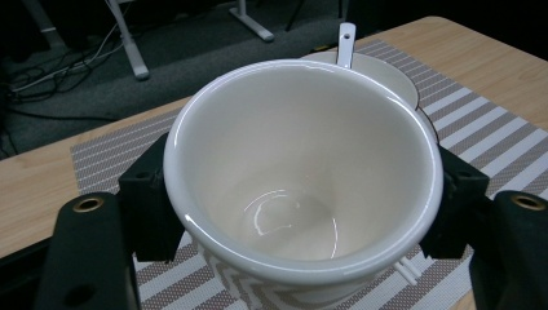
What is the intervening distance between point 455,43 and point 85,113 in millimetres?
1480

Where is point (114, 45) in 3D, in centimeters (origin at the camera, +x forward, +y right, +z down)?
(173.8, -99.8, -68.4)

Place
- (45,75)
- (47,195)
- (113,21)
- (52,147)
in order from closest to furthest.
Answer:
(47,195)
(52,147)
(45,75)
(113,21)

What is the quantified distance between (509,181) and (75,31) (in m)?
2.111

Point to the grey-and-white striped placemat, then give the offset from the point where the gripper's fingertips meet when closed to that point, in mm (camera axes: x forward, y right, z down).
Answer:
(491,138), offset (195, 232, -13)

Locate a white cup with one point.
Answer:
(304, 175)

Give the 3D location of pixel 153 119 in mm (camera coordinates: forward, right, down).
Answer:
(317, -137, -41)

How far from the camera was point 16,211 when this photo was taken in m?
0.240

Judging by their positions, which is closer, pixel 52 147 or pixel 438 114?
pixel 52 147

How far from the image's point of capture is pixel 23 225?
0.760 feet

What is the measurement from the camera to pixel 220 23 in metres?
1.948

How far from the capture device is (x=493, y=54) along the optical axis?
16.57 inches

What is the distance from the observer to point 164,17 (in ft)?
6.326

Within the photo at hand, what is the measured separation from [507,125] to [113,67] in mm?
1783

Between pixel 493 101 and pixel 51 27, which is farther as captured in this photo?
pixel 51 27

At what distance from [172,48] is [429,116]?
173.0 centimetres

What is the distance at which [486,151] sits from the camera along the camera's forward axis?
11.43 inches

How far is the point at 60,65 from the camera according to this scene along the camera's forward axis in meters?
1.588

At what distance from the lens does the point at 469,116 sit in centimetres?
32.6
